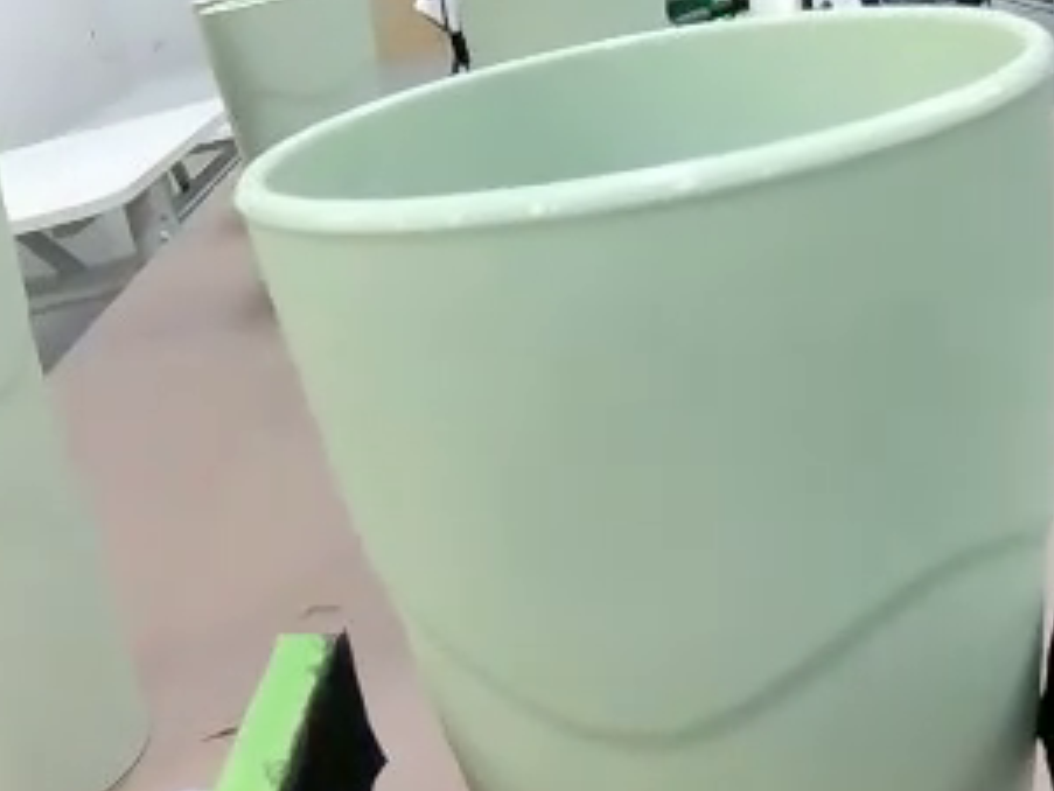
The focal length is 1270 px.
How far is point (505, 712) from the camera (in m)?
0.120
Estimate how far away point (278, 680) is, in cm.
12.6
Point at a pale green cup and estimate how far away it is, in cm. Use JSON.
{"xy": [702, 477], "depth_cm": 10.1}
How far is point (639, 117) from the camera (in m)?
0.173
